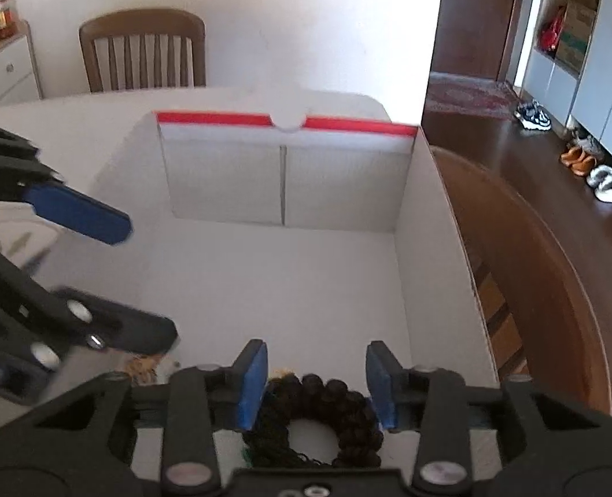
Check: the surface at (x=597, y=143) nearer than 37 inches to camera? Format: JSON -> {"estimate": false}
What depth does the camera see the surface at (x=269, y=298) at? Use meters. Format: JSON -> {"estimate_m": 0.316}
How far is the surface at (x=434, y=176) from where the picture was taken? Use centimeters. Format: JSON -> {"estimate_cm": 26.4}
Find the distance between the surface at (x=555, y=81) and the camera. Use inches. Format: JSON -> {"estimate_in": 86.8}
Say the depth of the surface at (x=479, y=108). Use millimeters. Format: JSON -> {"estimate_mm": 2443}
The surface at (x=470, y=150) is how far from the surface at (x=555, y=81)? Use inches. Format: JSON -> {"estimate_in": 34.6}
